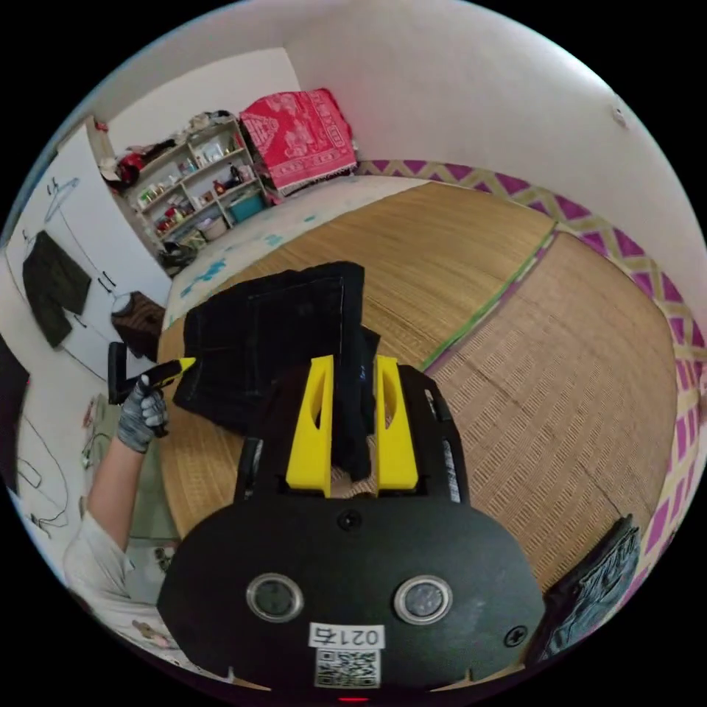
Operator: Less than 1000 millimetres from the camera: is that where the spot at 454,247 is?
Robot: yes
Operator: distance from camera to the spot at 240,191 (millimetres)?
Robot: 1520 millimetres.
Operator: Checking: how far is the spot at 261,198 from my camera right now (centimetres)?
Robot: It's roughly 165.8 centimetres from the lens.
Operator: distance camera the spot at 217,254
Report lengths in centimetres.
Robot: 113.2 centimetres from the camera.
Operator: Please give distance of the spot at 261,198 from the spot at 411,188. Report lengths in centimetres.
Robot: roughly 159.0 centimetres
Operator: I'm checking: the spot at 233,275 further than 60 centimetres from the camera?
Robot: yes
